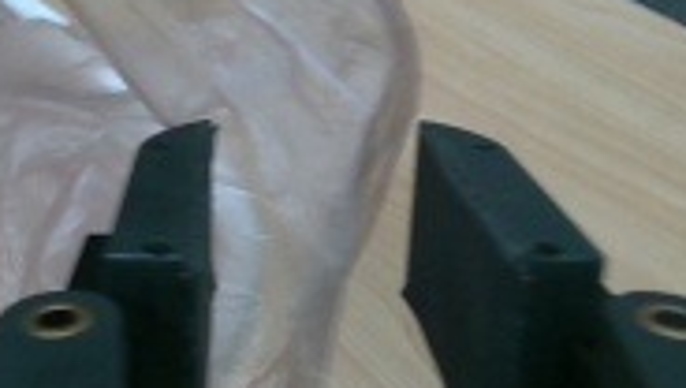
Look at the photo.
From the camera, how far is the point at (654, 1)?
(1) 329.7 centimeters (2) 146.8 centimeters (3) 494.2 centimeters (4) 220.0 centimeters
(2) 146.8 centimeters
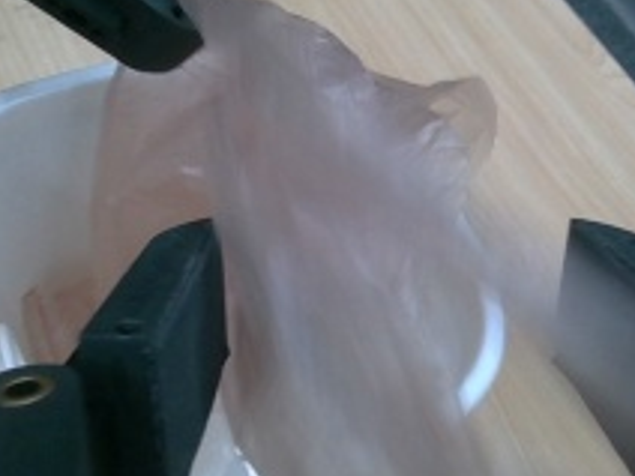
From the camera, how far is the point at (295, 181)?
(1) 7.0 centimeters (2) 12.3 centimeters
(2) 12.3 centimeters
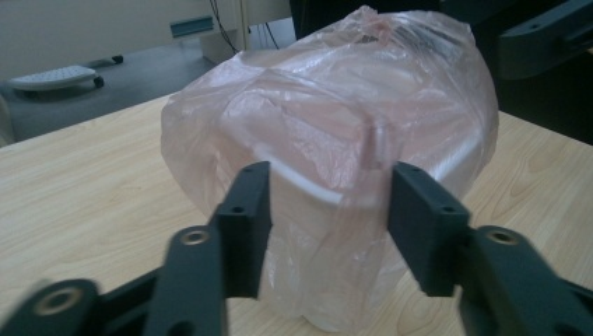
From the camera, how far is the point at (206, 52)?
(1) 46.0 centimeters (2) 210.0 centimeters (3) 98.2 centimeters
(2) 210.0 centimeters
